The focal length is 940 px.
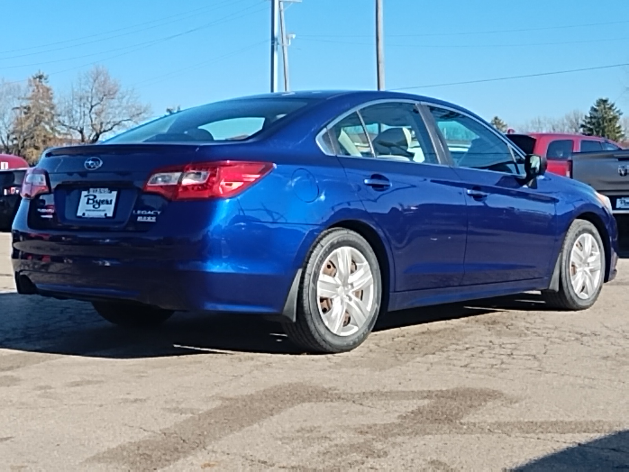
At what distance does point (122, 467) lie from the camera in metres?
3.35

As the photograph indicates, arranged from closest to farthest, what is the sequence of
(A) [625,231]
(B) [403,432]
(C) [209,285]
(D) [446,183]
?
(B) [403,432], (C) [209,285], (D) [446,183], (A) [625,231]

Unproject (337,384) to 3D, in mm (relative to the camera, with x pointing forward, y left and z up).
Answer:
(4516, -110, -714)

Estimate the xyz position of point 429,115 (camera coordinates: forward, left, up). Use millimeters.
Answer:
(6074, -742, 778)

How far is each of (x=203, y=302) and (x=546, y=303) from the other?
330cm

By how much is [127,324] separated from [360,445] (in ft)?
9.77

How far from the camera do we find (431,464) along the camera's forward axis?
11.0 ft

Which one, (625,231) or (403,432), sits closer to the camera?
(403,432)

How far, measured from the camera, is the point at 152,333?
6.00m

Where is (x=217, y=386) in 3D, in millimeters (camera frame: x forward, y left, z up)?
(4484, 462, -716)

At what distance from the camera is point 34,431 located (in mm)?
3793

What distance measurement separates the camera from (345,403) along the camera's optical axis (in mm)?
4172

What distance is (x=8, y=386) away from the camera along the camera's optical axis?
4543 millimetres

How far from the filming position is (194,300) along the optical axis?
472 cm

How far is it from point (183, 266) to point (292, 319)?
0.68m

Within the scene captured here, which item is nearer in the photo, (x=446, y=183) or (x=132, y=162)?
(x=132, y=162)

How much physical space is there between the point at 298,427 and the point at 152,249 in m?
1.39

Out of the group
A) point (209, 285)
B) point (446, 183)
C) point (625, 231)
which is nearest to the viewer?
point (209, 285)

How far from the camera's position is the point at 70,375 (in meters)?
4.74

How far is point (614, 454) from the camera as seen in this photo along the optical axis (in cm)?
346

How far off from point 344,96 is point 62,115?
240ft

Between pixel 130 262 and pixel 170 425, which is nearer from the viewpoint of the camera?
pixel 170 425

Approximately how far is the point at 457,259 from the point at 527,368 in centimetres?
115
